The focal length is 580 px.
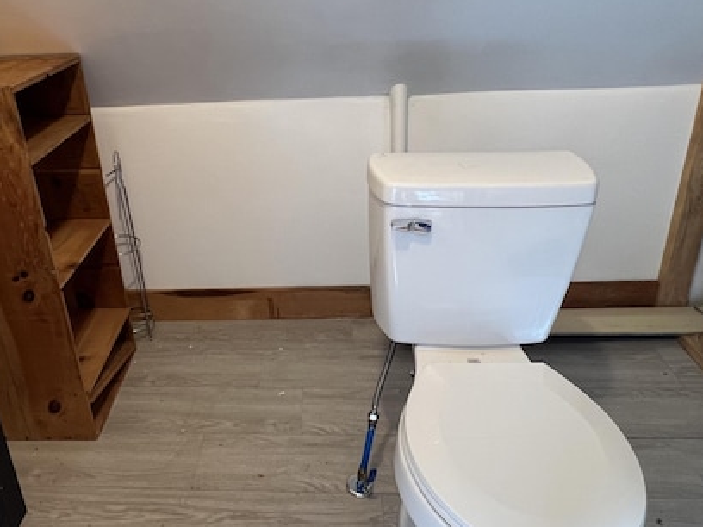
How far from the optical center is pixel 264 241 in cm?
201

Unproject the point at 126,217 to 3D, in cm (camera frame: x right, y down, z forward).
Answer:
(-78, -16, 193)

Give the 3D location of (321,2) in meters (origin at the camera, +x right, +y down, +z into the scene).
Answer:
(-0.08, -0.64, 1.38)

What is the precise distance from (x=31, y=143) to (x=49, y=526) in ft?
3.08

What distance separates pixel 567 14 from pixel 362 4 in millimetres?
520

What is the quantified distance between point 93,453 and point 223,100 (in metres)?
1.10

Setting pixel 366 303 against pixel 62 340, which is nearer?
pixel 62 340

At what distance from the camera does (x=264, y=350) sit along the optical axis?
1984 millimetres

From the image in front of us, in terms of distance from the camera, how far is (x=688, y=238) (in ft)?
6.70

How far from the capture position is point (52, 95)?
1.62m

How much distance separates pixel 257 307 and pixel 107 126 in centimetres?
81

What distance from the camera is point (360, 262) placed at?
2067 millimetres

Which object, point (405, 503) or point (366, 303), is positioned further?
point (366, 303)

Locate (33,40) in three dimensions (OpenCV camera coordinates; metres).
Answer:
(-0.85, -0.60, 1.45)

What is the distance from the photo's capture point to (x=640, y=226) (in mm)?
2050

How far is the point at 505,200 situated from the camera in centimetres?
126

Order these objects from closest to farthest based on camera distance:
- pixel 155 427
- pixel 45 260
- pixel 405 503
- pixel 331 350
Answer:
1. pixel 405 503
2. pixel 45 260
3. pixel 155 427
4. pixel 331 350

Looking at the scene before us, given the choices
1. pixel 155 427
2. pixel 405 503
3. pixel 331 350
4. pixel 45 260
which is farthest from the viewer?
pixel 331 350

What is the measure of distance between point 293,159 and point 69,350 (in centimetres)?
89

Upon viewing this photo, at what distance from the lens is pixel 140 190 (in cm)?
189

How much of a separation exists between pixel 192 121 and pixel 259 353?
0.80m

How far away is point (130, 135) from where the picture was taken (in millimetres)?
1798
